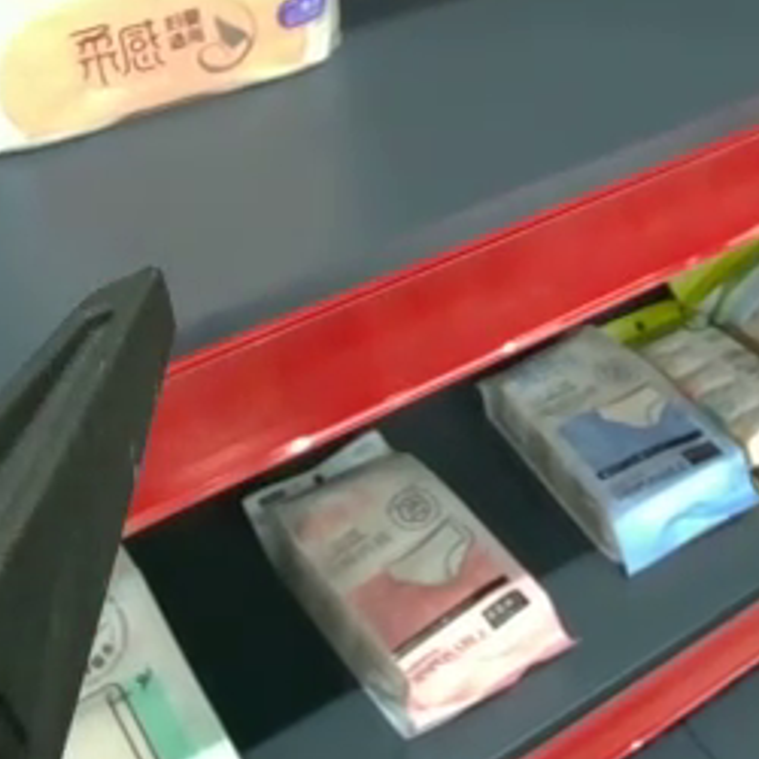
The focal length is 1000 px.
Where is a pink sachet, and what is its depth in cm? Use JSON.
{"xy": [411, 587], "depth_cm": 66.6}
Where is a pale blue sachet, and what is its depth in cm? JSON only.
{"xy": [623, 447], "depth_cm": 73.9}
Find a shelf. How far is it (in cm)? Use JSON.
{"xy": [517, 95], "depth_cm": 37.4}
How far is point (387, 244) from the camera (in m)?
0.309
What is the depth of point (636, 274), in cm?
35.7
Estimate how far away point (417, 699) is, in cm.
61.6
